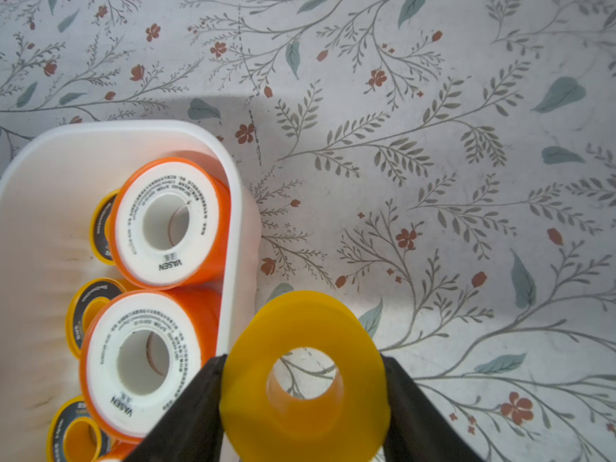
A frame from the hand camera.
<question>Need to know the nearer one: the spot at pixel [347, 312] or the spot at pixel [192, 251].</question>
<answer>The spot at pixel [347, 312]</answer>
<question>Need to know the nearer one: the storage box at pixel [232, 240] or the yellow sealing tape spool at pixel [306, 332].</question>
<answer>The yellow sealing tape spool</answer>
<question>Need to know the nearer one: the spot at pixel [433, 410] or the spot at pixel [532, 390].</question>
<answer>The spot at pixel [433, 410]</answer>
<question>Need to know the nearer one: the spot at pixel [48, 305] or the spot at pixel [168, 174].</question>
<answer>The spot at pixel [168, 174]</answer>
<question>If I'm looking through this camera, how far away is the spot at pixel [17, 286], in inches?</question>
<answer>Approx. 7 inches</answer>
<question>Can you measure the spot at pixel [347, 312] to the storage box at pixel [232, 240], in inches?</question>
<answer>Approx. 3 inches</answer>
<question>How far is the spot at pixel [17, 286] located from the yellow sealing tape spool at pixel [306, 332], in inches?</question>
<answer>Approx. 8 inches</answer>
